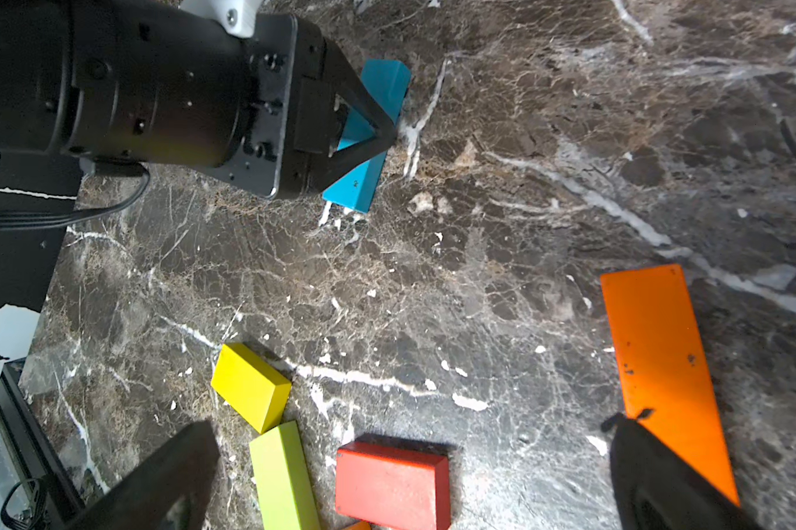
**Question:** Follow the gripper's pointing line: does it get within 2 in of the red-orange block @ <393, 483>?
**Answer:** nope

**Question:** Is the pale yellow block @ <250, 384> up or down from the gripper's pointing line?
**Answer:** down

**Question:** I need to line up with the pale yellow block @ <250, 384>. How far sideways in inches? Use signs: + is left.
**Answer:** 4.1

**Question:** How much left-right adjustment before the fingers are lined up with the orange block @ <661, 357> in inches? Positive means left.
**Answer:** -3.7

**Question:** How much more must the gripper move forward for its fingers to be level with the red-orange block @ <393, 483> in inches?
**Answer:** 2.2

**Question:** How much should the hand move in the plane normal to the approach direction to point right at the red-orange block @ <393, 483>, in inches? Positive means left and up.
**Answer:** (0.3, -4.2)

